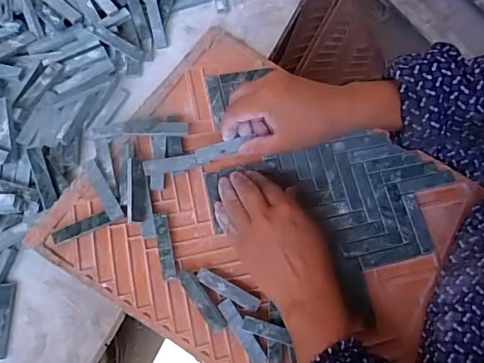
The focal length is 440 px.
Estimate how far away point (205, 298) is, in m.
0.41
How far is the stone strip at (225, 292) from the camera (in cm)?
41.7
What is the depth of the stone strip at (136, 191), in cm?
42.7
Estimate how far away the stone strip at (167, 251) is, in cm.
42.3
